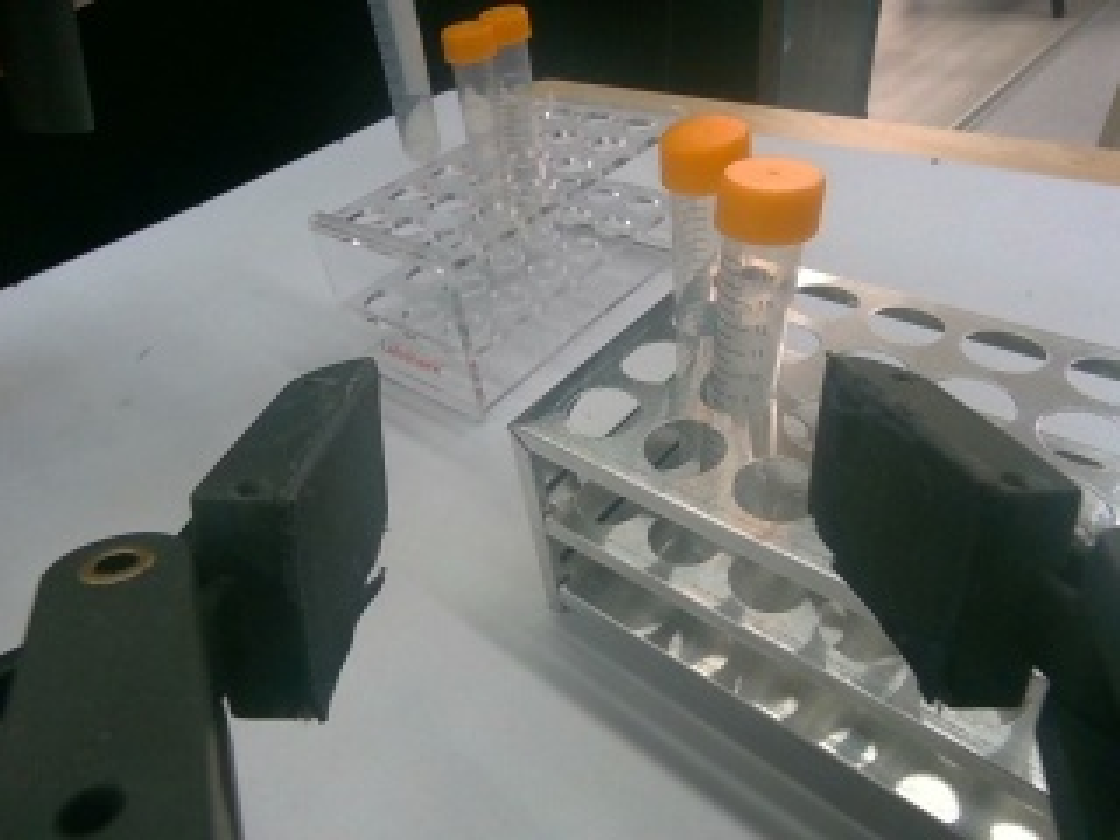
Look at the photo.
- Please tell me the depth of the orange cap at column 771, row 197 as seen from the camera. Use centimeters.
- 14.6 centimeters, roughly.
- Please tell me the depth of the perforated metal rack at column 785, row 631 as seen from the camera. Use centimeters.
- 16.9 centimeters, roughly.
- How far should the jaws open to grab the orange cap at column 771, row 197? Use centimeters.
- Looks like 1.9 centimeters.
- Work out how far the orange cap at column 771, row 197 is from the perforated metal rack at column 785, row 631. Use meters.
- My estimate is 0.093 meters.
